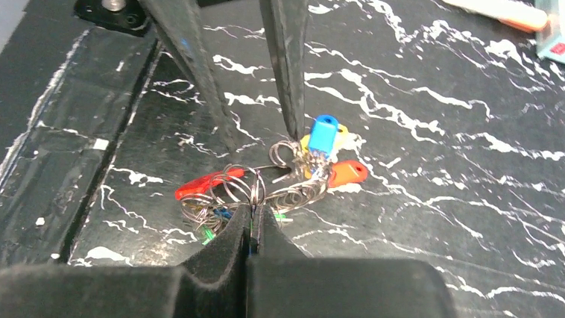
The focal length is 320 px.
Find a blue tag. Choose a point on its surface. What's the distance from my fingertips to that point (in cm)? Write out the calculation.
Where the fingertips would meet: pixel (254, 211), depth ≈ 14.9 cm
Blue tag: pixel (324, 131), depth ≈ 27.3 cm
Forward = object depth - fingertip depth = 27.3 - 14.9 = 12.4 cm
Right of the fingertips ≈ 5.3 cm
Down from the fingertips ≈ -5.3 cm
Straight-line distance = √(forward² + right² + down²) = √(12.4² + 5.3² + (-5.3)²) = 14.5 cm
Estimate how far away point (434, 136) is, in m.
0.313
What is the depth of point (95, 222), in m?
0.249
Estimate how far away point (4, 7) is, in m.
0.300
